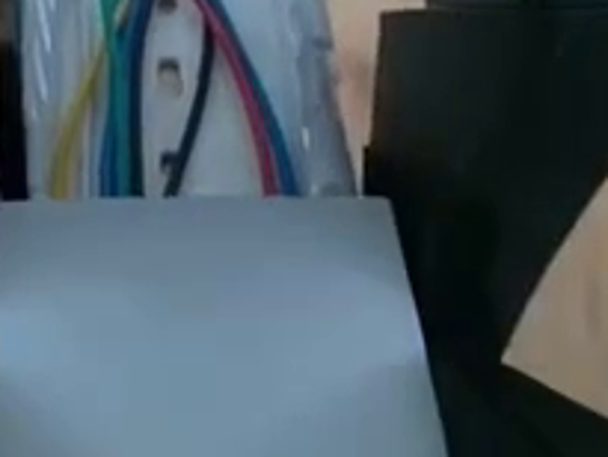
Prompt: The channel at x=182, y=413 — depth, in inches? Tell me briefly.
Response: The camera is 3.7 inches from the channel at x=182, y=413.

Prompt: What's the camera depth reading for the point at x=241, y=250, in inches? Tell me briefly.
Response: Somewhere near 4.3 inches.

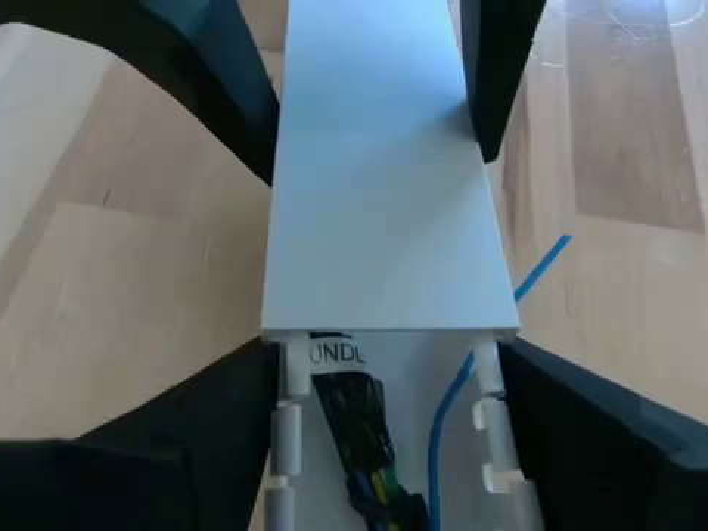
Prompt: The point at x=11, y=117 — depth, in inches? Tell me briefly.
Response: The camera is 7.0 inches from the point at x=11, y=117.

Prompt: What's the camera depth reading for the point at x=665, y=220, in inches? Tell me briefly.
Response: Somewhere near 6.7 inches.

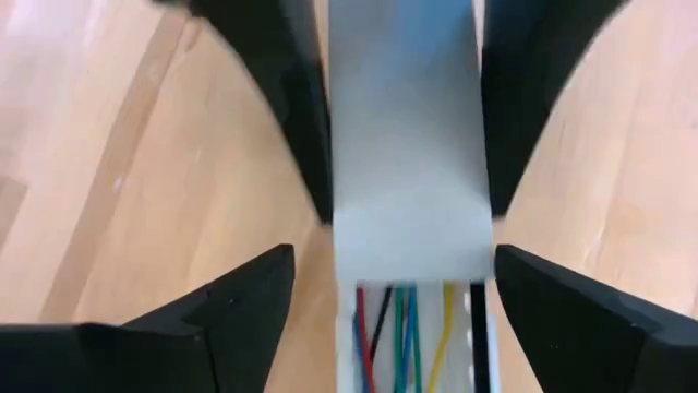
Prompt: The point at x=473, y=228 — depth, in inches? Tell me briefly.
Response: The camera is 4.6 inches from the point at x=473, y=228.

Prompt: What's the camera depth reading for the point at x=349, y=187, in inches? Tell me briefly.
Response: Somewhere near 4.6 inches.

